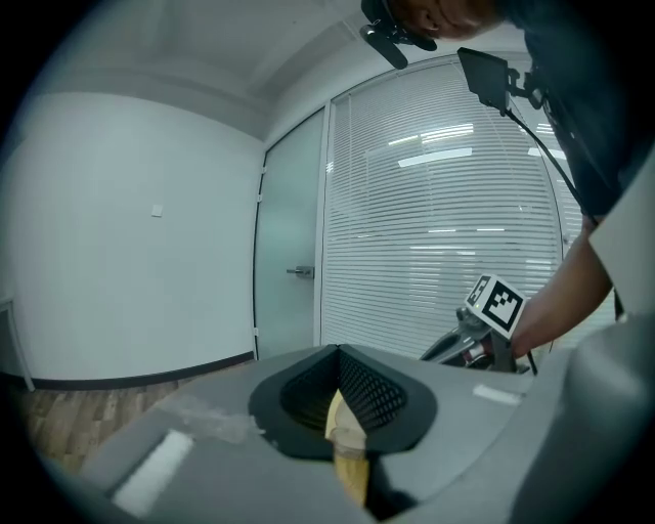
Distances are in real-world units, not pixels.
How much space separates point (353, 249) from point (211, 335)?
1.43 m

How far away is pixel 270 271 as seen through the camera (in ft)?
4.01

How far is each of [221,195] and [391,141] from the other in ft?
4.57

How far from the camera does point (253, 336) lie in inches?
55.93

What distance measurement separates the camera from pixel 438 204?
0.51m

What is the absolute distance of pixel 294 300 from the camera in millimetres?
1019

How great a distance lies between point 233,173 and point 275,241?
841 mm

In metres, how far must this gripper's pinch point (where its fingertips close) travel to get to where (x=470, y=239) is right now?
0.61

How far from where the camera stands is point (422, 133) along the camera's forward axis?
52.1 cm

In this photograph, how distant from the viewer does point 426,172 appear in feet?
1.74

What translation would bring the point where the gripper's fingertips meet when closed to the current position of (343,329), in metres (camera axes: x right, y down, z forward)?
(0.061, 0.288, 0.649)

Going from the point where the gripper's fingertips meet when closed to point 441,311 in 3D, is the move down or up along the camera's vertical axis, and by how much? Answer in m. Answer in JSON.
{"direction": "down", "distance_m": 0.129}

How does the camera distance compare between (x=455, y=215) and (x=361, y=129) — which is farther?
(x=361, y=129)

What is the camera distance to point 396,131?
596 mm

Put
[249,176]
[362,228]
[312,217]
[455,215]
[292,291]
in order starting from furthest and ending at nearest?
[249,176], [292,291], [312,217], [362,228], [455,215]

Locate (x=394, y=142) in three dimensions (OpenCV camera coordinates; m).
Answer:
(0.314, -0.587, 0.607)

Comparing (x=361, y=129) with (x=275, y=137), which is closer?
(x=361, y=129)

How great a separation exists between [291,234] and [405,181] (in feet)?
2.55

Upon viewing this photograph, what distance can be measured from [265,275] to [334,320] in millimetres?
781

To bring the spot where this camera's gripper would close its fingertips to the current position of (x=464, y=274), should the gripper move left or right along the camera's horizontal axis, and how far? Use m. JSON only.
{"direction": "right", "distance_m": 0.470}

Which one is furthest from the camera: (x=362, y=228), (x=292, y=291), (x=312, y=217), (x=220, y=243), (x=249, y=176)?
(x=249, y=176)

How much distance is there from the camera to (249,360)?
4.501ft

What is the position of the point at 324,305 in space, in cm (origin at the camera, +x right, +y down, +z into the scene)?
(-2.8, 23.5, 83.5)

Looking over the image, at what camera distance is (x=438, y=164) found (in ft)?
1.62

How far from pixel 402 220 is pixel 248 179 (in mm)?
1497

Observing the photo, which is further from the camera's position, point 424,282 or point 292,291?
point 292,291

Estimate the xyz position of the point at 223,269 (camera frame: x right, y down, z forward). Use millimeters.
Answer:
(-950, 59, 1219)
